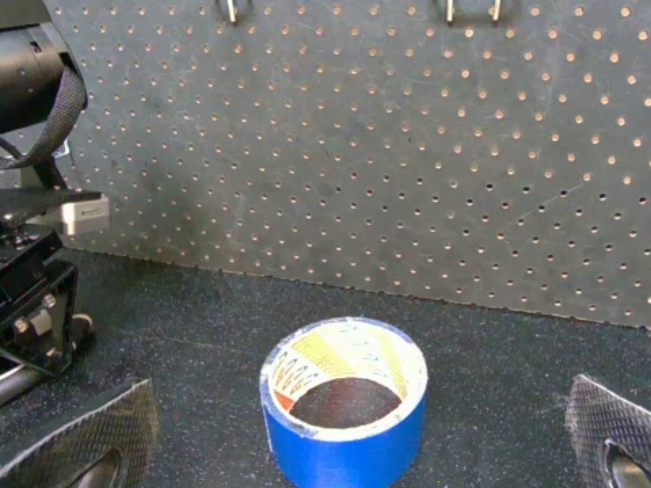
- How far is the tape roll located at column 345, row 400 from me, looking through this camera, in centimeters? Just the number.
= 28.7
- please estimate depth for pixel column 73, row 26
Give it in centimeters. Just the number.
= 37.4
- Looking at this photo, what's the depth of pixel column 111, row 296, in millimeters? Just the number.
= 406
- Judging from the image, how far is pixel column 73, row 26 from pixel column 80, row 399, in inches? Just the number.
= 11.4
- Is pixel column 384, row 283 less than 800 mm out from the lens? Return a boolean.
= true
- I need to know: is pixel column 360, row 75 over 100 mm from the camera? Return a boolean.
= true
